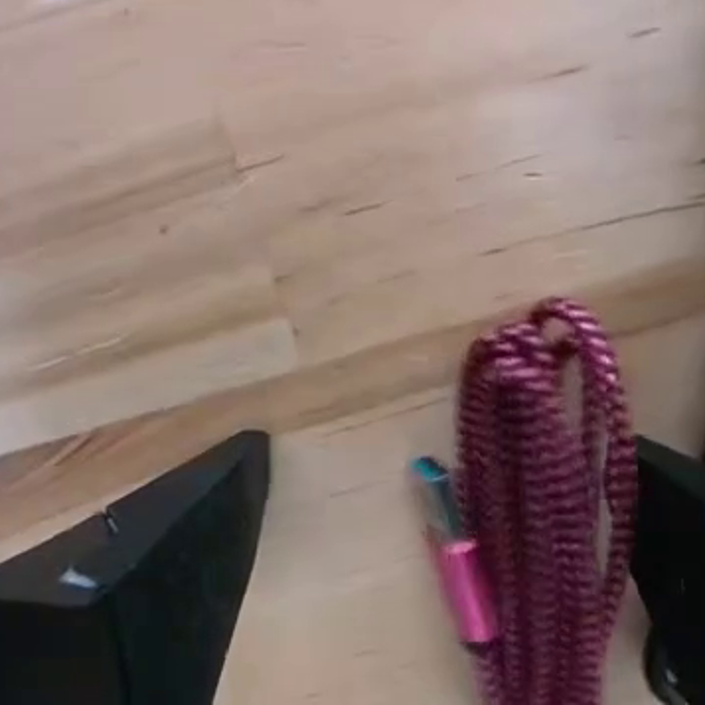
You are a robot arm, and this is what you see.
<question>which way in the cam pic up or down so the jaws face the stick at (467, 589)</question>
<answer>Down from the camera's view.</answer>
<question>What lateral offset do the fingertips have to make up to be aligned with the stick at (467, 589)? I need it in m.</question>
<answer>Best guess: 0.004m to the right.</answer>
